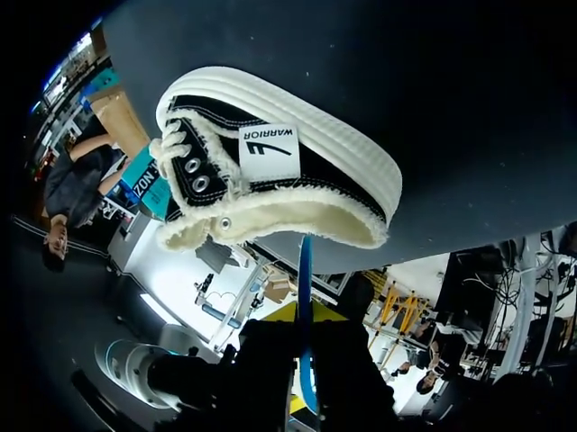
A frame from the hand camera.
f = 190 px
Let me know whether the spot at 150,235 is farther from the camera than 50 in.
yep

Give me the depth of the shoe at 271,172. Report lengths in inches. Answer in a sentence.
From where the picture was taken, the shoe at 271,172 is about 4.3 in away.

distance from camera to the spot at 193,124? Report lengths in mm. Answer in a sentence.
The depth of the spot at 193,124 is 114 mm.

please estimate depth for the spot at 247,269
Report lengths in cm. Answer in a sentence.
The range from the camera to the spot at 247,269 is 320.8 cm.

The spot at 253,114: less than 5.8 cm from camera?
nope

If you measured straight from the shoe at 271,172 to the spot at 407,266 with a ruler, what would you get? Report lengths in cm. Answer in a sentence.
The direct distance between the shoe at 271,172 and the spot at 407,266 works out to 228.1 cm.

